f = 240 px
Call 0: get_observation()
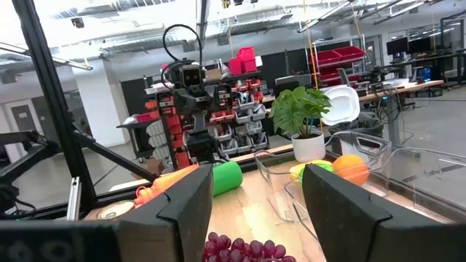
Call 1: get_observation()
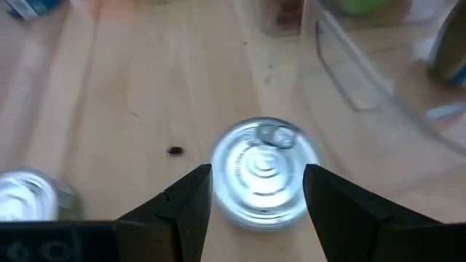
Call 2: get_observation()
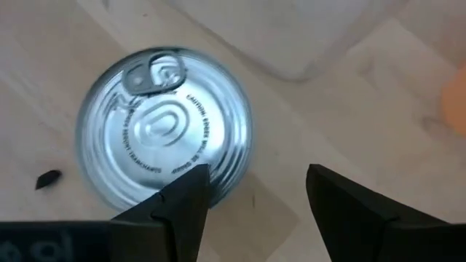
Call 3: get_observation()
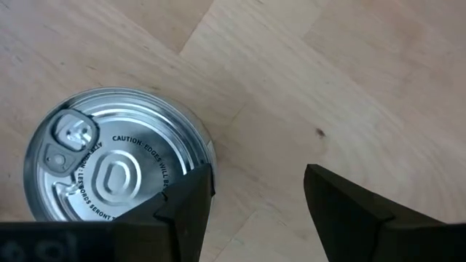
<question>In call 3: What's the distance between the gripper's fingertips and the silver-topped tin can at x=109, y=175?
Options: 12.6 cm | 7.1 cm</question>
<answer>7.1 cm</answer>
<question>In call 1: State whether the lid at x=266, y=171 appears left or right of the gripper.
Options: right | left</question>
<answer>right</answer>
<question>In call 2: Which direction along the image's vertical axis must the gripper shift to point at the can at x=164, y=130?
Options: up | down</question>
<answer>up</answer>
